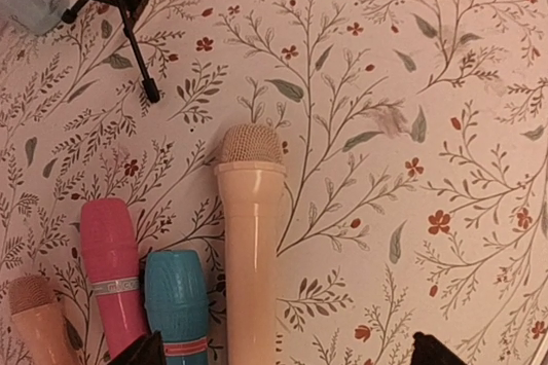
**In standard pixel coordinates, does the blue plastic microphone at 175,284 have a larger x-coordinate than the short beige microphone at 37,317?**
Yes.

**With the camera turned upside down around its lens axis, which side of the short beige microphone at 37,317 would the long cream microphone at 250,173 be on, right or left?**
Left.

**Seen from in front of a backlit sign showing this photo, does the pink plastic microphone at 110,256 appear to the right or left of the long cream microphone at 250,173?**
Left.

